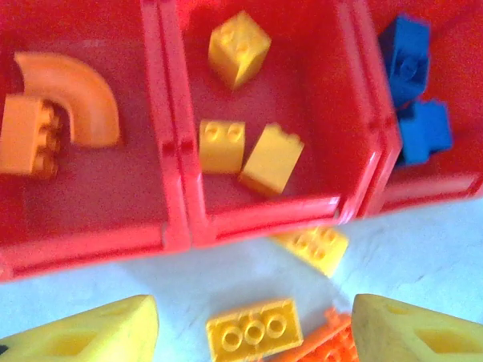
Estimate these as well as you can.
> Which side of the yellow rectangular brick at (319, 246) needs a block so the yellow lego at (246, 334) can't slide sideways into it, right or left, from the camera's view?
Left
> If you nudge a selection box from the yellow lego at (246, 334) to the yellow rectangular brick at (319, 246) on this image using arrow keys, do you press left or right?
Right
